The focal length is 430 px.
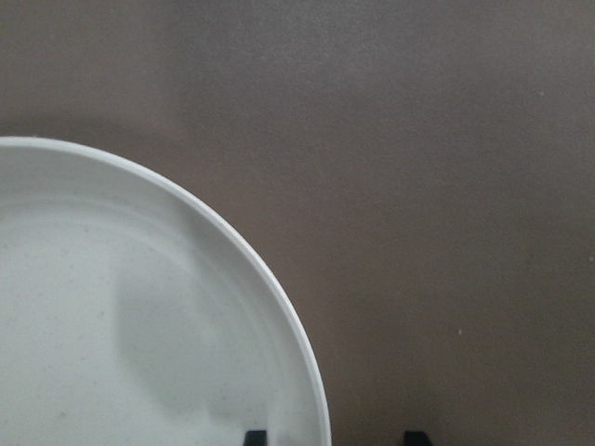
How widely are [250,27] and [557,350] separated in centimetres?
16.5

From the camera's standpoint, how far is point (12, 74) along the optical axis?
162 millimetres

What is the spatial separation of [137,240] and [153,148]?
0.035 m

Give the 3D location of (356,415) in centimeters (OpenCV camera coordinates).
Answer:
(2.2, 7.4, 16.3)

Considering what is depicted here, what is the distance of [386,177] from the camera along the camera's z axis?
0.158 metres

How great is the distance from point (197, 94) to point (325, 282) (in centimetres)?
8.5

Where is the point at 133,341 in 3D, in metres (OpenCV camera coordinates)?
(-0.062, 0.045, 0.162)

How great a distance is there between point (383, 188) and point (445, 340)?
0.062 metres

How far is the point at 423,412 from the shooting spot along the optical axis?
0.532 feet

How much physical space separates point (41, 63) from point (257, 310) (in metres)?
0.124

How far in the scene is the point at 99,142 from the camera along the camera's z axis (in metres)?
0.162

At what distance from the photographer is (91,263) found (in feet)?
0.530

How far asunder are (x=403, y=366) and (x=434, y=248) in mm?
46

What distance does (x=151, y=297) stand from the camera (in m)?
0.161

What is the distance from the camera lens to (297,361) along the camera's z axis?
0.474 ft

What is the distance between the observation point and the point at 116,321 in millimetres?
162

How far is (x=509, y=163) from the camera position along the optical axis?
156 millimetres

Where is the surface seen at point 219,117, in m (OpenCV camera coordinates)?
(-0.029, -0.039, 0.160)
